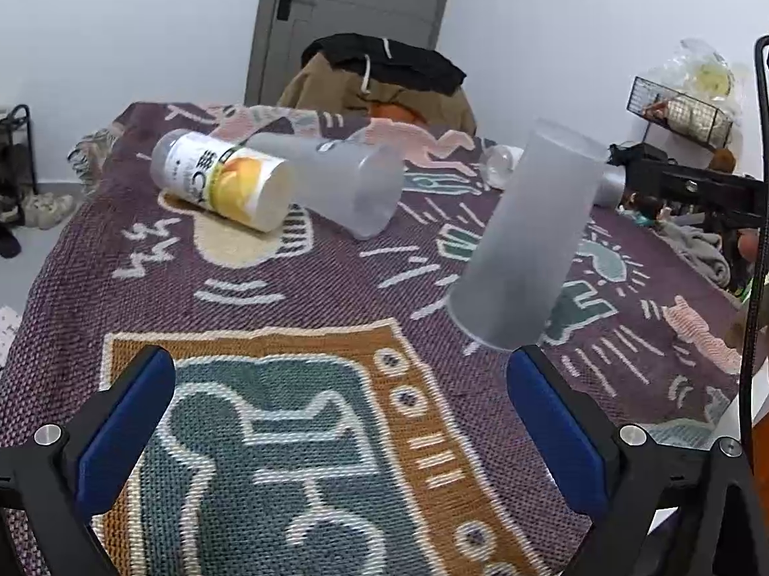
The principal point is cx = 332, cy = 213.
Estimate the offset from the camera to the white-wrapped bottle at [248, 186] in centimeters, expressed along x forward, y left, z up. (30.8, 7.0, 3.3)
